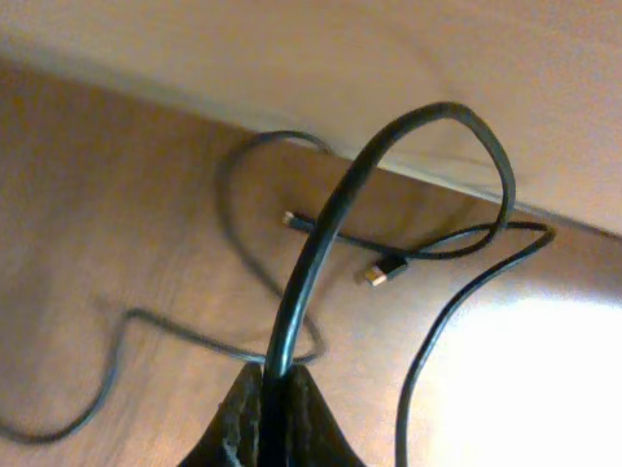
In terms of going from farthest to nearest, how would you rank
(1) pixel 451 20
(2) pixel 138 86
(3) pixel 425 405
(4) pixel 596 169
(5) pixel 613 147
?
(2) pixel 138 86, (3) pixel 425 405, (4) pixel 596 169, (5) pixel 613 147, (1) pixel 451 20

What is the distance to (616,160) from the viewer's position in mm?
224

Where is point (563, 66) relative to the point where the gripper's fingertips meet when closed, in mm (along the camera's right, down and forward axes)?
(105, -99, 74)

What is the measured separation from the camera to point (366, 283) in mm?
323

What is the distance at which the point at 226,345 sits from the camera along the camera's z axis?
315 millimetres

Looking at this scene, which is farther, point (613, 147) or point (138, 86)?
point (138, 86)

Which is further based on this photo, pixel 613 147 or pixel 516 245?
pixel 516 245

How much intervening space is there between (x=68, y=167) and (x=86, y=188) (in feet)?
0.082

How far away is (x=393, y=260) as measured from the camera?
323 millimetres

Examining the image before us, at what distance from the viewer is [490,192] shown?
32.4 cm

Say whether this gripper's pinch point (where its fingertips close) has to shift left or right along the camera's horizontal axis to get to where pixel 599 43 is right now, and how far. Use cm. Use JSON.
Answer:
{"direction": "right", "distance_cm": 10.7}

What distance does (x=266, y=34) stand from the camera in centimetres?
20.9

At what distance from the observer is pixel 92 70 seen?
0.333m

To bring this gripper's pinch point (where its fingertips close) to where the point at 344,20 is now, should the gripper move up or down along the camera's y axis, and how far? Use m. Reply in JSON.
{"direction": "up", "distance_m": 0.126}

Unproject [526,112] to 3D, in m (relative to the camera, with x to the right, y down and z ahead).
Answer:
(0.101, -0.057, 0.205)

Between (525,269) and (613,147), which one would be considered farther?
(525,269)

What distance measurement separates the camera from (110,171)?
334mm

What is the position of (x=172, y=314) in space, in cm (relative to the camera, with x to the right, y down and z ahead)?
(-10.7, 6.3, 31.8)

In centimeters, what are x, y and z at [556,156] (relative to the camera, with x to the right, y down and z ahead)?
(13.3, -4.2, 23.7)

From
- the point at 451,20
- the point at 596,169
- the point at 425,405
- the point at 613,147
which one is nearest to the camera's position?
the point at 451,20

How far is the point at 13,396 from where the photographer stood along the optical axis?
30.8cm

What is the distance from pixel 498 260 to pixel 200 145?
9.75 inches

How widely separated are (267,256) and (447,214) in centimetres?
14.1

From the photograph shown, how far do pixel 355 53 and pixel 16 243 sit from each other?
305 mm

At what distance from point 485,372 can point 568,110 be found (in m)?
0.197

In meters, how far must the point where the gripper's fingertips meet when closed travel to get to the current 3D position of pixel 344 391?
0.234

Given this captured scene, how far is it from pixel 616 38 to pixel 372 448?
0.277 metres
